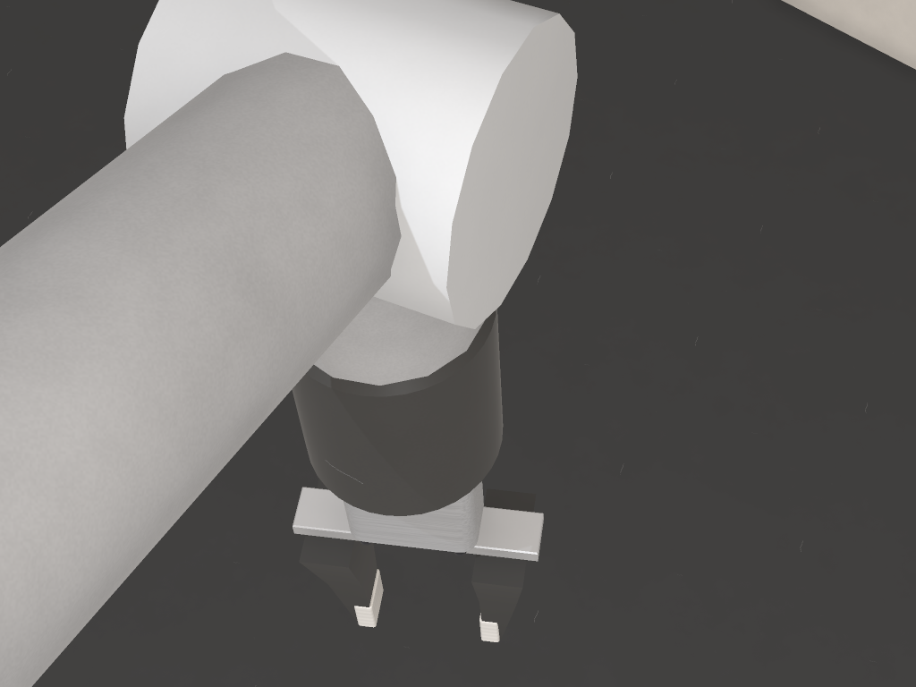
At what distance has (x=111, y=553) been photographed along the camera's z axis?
0.824ft

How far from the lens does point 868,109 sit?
2442 millimetres

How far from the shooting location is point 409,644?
5.984 ft

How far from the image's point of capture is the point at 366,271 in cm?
32.1

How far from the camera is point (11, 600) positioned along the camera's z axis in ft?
0.754

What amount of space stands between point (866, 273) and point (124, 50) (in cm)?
130.6

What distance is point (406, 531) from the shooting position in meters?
0.514

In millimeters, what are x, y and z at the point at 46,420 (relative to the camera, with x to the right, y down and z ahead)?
(-67, 13, 242)

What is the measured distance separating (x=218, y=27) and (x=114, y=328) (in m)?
0.109

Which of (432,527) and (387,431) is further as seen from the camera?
(432,527)

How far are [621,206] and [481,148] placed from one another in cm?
200.0

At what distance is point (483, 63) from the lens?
1.074 feet

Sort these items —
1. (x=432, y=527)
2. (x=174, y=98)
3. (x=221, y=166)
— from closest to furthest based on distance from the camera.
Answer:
(x=221, y=166) → (x=174, y=98) → (x=432, y=527)

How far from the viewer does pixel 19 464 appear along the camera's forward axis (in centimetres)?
23.5

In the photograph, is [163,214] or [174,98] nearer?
[163,214]

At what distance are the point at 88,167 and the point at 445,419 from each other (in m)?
2.060

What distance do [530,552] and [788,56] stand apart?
2.155m

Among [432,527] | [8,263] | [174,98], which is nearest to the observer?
[8,263]

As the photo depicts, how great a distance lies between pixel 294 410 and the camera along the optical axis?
2059 millimetres

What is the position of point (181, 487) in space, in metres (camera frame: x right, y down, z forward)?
(-0.051, 0.026, 0.270)

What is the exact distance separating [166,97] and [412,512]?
0.171 meters

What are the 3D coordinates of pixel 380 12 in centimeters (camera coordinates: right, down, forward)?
(-1.8, -7.6, 33.9)

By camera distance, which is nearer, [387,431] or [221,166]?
[221,166]
